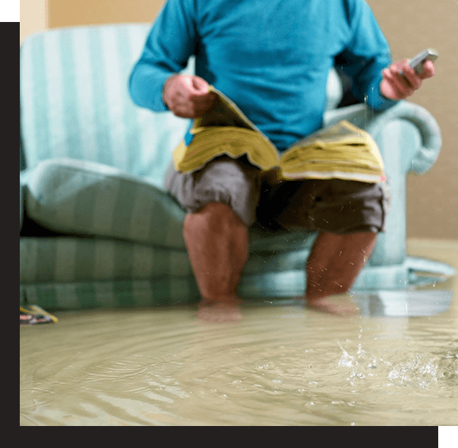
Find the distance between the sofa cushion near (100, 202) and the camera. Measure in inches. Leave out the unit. 96
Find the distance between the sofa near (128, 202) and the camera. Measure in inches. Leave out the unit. 97
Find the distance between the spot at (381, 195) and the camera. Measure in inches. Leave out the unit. 90
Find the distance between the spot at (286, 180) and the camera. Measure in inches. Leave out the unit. 89
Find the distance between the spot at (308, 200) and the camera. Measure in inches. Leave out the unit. 87
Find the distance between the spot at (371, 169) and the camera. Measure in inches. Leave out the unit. 90
